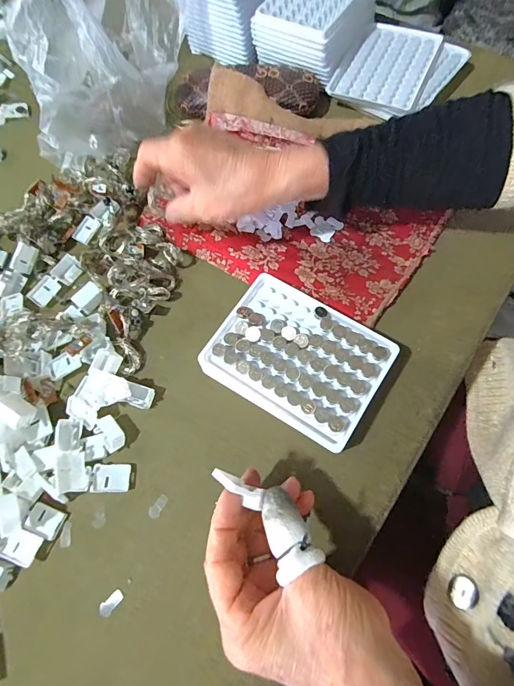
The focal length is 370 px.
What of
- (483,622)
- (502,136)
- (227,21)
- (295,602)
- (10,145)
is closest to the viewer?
(295,602)

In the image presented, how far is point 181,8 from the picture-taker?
40.6 centimetres

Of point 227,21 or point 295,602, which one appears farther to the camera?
point 227,21

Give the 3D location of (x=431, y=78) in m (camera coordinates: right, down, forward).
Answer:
(0.197, -0.296, 0.398)

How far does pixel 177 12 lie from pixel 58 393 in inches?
17.07

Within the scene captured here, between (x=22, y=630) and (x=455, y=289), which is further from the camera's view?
(x=455, y=289)

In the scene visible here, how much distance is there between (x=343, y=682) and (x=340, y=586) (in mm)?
38

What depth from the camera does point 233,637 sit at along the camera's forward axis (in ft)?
0.638

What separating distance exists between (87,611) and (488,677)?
0.948ft

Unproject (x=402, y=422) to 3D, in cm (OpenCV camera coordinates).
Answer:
(11.7, 6.3, 29.0)

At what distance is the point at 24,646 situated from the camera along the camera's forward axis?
27.0 cm

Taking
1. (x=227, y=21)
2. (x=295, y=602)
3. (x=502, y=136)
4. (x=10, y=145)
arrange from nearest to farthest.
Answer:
(x=295, y=602) < (x=502, y=136) < (x=227, y=21) < (x=10, y=145)

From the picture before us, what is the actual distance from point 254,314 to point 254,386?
6.0 centimetres

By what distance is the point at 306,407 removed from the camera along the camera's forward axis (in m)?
0.270

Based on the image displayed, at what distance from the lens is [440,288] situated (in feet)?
1.081

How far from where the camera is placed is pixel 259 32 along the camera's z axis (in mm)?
403

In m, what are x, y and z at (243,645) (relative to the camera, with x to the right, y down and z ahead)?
(-0.006, 0.154, 0.191)

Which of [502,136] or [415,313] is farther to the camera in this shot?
[415,313]

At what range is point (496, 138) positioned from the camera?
0.797 feet

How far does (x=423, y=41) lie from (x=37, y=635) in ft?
2.186

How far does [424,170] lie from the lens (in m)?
0.267

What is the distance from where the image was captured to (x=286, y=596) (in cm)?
20.0

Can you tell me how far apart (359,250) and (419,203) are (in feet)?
0.211
